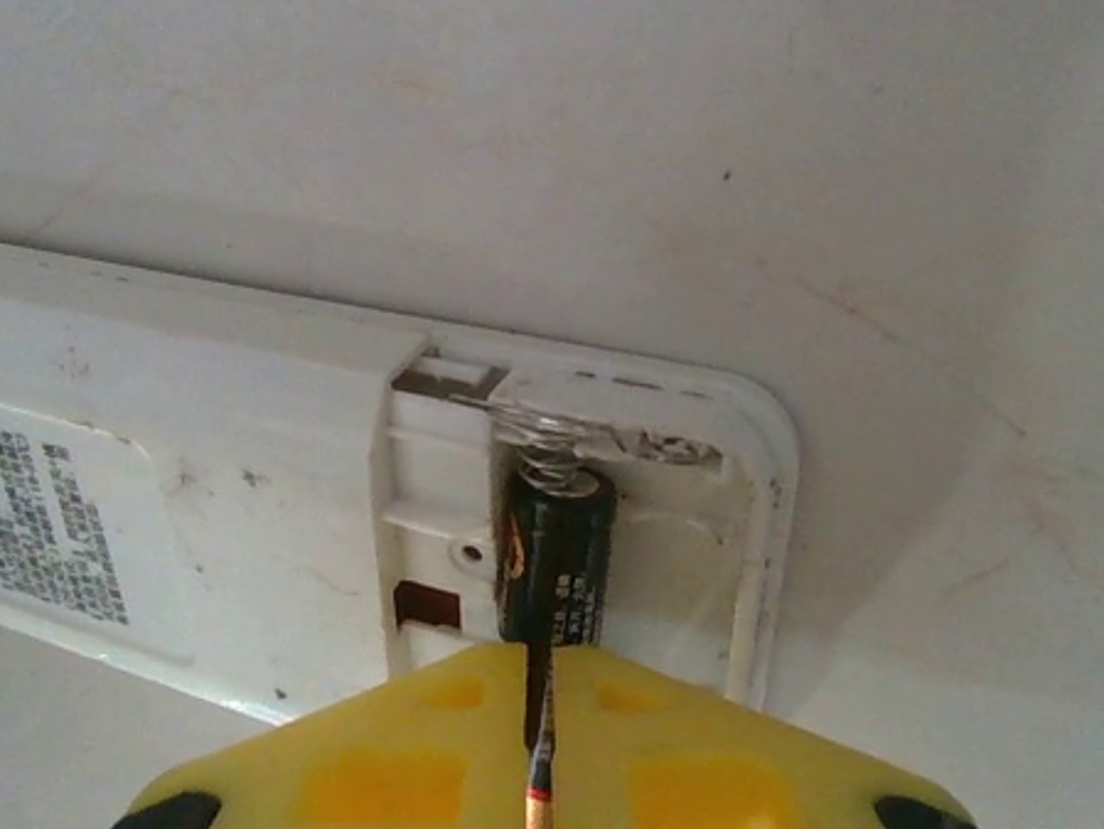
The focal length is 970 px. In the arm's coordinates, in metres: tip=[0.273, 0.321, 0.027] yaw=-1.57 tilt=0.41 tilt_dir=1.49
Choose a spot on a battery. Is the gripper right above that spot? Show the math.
Battery: pixel (554, 559)
Going straight down, the gripper lands at: (595, 603)
Error right in the picture ≈ 0.002 m
Error up in the picture ≈ 0.018 m
Picture right, in the arm's axes = (cos(yaw), sin(yaw)) = (cos(-1.57), sin(-1.57)) = (0.001, -1.000)
Picture up, in the arm's axes = (-sin(yaw), cos(yaw)) = (1.000, 0.001)
Move = error right × picture right + error up × picture up = 0.002 × (0.001, -1.000) + 0.018 × (1.000, 0.001) = (0.018, -0.002) m
Target = tip + move = (0.273, 0.321) + (0.018, -0.002) = (0.291, 0.319) m
Length of the move = √(0.018² + (-0.002)²) = 0.018 m
Lined up (within 0.02 m)? 0.018 < 0.02, so yes
